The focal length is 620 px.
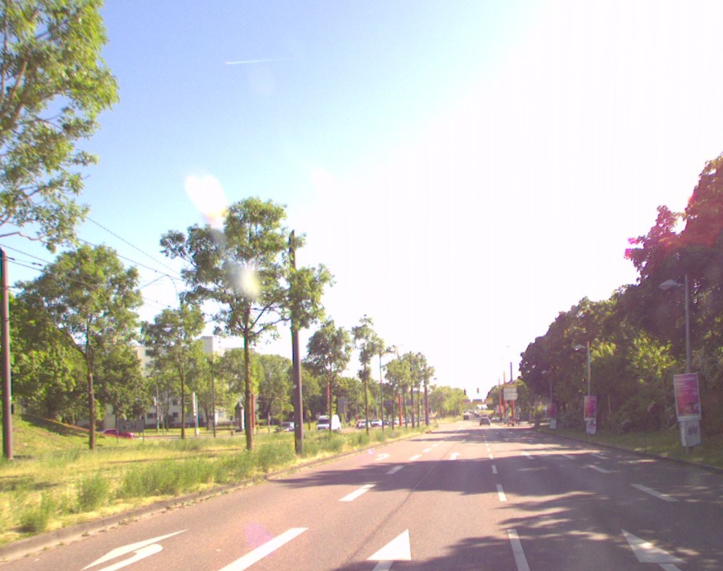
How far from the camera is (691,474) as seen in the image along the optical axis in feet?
47.7

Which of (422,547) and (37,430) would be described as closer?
(422,547)

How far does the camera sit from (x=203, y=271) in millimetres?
17833

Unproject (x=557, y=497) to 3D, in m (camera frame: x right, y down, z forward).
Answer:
(3.67, 3.85, 10.86)

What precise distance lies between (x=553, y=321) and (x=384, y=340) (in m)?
24.9

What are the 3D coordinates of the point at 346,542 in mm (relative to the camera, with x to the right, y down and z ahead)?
(-183, 3086, 7254)

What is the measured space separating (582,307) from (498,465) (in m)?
38.0

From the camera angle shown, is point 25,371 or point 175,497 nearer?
point 175,497

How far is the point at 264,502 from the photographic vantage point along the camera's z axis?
36.4ft

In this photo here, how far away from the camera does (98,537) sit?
26.7 ft

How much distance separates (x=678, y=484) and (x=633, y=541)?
21.9 ft

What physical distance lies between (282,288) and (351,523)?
11.9 m

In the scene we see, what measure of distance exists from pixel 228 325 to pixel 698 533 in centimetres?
1574

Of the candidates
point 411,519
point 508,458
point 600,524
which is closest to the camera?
point 600,524

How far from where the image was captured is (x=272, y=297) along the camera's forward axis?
64.6 feet

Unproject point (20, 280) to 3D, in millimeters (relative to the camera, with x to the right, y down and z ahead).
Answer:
(-15606, 32, 31129)

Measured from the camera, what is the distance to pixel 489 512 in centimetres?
922

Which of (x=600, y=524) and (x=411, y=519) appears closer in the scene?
(x=600, y=524)

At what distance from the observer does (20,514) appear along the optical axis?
28.8ft

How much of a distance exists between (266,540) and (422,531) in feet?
6.62

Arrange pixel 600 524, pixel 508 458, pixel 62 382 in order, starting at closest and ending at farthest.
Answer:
pixel 600 524 → pixel 508 458 → pixel 62 382

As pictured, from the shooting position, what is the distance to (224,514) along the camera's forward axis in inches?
388

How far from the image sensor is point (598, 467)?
55.3 feet
